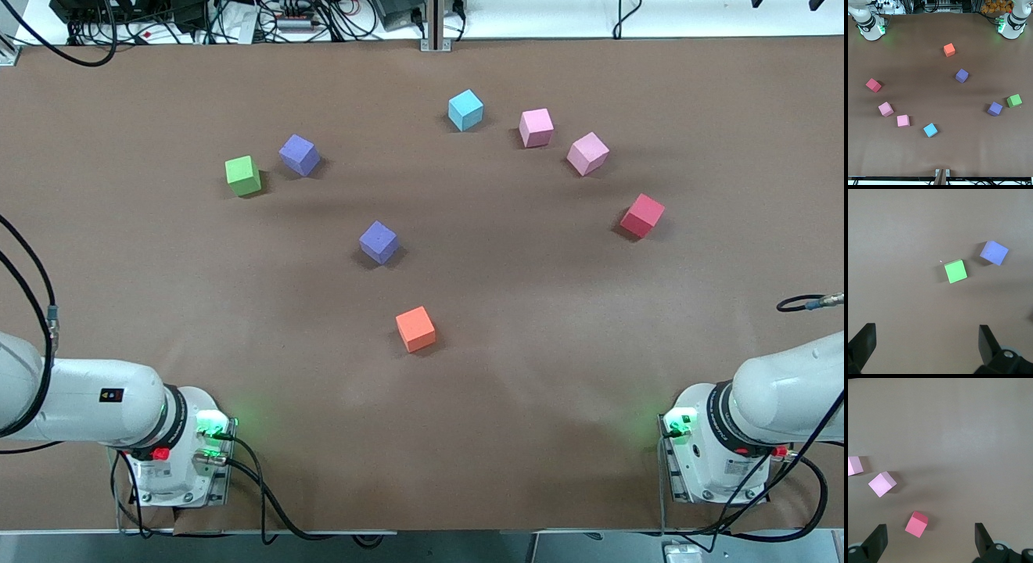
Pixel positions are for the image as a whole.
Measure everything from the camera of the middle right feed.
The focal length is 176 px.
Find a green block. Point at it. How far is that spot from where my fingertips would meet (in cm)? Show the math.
Where the fingertips would meet: pixel (927, 333), depth ≈ 16.4 cm
Green block: pixel (955, 271), depth ≈ 56.3 cm
Ahead = object depth - fingertip depth = 56.3 - 16.4 = 39.9 cm
Right of the fingertips ≈ 6.4 cm
Down from the fingertips ≈ -5.0 cm
Distance = √(ahead² + right² + down²) = √(39.9² + 6.4² + (-5.0)²) = 40.7 cm
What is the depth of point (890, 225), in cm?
60.8
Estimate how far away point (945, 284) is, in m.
0.628
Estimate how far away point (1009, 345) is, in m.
0.648
